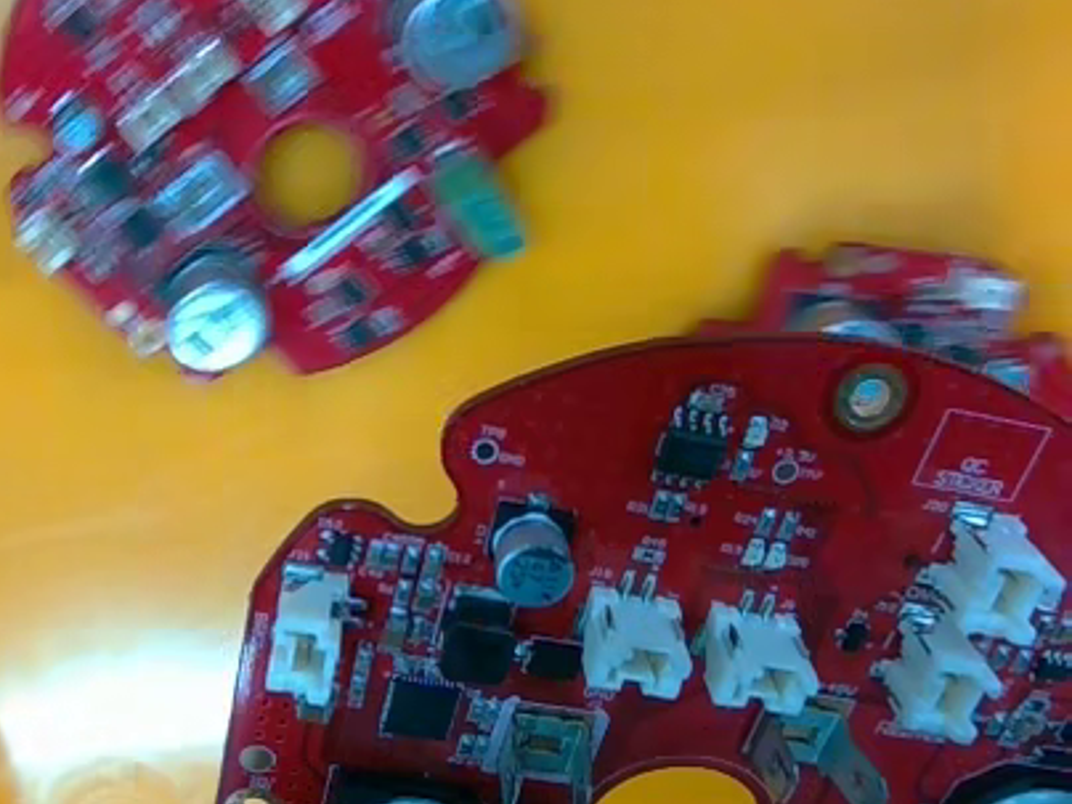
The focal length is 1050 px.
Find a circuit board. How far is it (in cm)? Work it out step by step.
Location: (157, 54)
Opposite edges: (40, 132), (520, 78)
Apparent size = sqrt((520 - 40)^2 + (132 - 78)^2) = 483 px
Real size: about 8.3 cm
Depth = focal length * real size / apparent size = 1050 * 8.3 / 483 = 18.0 cm
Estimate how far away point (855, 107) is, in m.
0.20
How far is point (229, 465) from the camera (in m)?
0.21
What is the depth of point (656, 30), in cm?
18.7
